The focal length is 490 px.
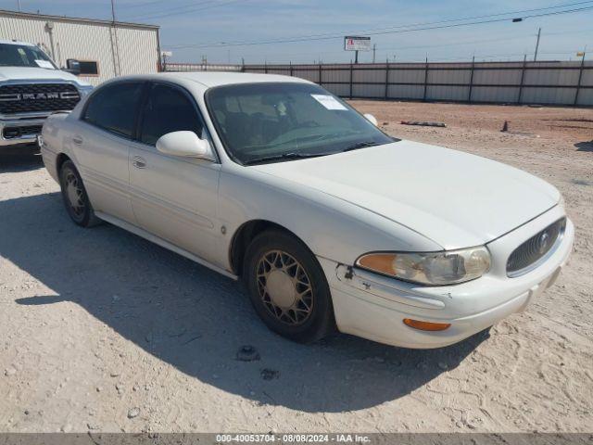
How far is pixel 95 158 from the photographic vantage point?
4.47 metres

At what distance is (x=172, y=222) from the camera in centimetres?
370

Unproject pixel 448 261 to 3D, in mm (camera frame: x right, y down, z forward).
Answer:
(744, 192, 2389)

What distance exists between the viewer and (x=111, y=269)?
4.19 m

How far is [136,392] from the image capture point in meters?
2.67

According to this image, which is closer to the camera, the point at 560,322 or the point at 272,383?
the point at 272,383

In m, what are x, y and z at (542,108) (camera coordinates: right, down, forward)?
(12.48, -5.76, 24.81)

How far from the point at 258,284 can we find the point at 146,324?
83cm

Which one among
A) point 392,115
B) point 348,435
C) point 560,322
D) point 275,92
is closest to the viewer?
point 348,435

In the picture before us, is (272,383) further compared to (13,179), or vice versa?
(13,179)

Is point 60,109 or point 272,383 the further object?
point 60,109

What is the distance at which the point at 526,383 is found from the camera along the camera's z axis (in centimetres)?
272

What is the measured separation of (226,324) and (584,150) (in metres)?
9.67

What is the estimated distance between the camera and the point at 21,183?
23.3 ft

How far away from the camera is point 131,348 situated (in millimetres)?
3070

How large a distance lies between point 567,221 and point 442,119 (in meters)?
16.4

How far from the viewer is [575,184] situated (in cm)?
695

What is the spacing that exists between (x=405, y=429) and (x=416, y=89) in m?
31.3

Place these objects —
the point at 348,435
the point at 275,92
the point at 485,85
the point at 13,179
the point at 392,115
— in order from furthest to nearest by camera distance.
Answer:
the point at 485,85 → the point at 392,115 → the point at 13,179 → the point at 275,92 → the point at 348,435

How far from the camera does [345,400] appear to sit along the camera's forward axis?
2.62m

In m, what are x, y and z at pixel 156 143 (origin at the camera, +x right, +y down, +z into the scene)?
(-1.06, -0.60, 3.68)

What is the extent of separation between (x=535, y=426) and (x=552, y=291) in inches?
64.3

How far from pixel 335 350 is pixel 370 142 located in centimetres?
174
